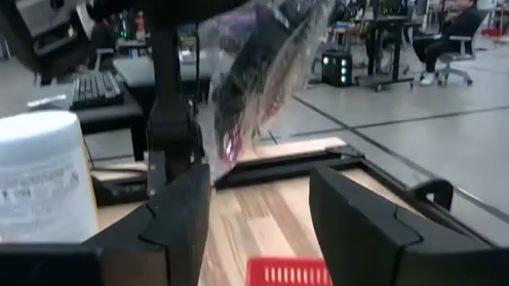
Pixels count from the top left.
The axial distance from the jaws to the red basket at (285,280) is 18.7 cm.
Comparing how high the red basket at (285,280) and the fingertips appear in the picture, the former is lower.
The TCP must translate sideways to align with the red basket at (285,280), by 5.4 cm right.
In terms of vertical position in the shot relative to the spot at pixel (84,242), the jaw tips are further up.
